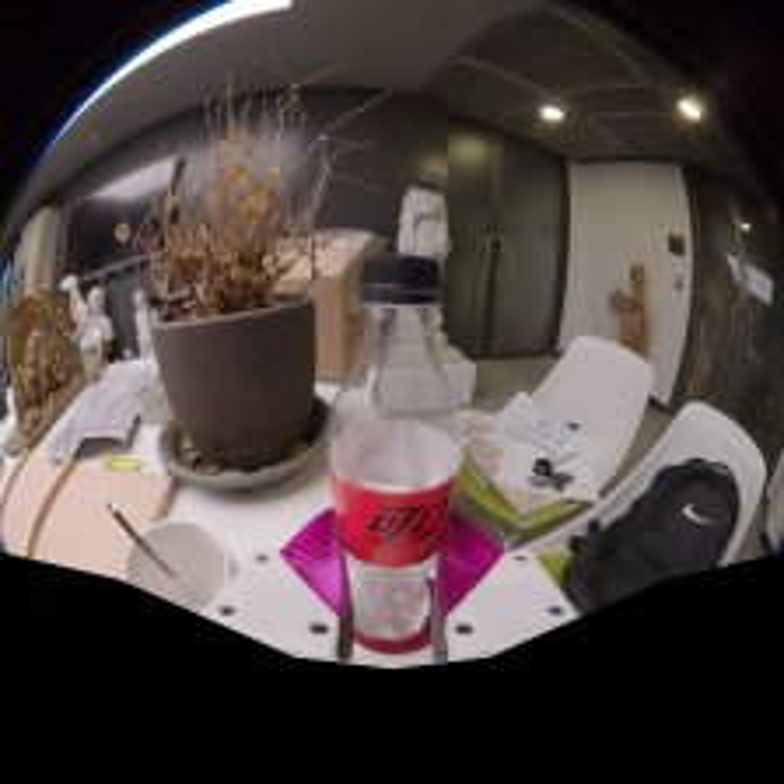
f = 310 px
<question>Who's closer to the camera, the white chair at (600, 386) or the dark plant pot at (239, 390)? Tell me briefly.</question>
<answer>The nearer one is the dark plant pot.</answer>
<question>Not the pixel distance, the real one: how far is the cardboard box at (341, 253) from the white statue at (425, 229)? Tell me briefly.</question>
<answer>approx 149 centimetres</answer>
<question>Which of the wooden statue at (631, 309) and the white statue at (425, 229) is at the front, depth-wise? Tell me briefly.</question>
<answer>It looks like the white statue is nearer.</answer>
